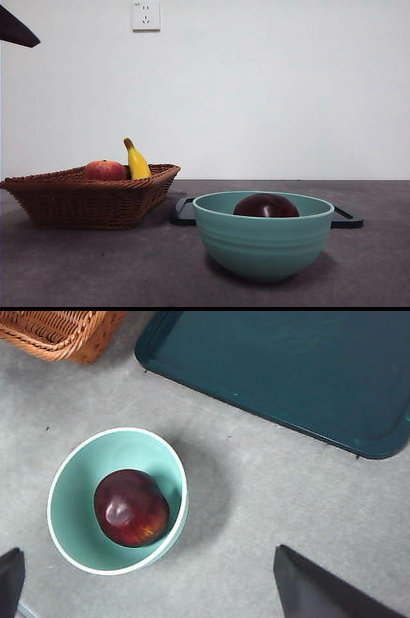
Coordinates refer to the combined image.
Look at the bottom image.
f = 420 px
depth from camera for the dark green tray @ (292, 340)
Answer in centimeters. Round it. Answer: 38
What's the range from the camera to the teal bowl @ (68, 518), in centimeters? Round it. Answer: 36
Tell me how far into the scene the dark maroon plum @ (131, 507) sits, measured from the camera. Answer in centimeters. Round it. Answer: 32
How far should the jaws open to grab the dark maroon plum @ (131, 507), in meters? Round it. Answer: 0.06
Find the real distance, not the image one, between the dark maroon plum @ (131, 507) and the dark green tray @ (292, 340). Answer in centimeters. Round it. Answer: 21
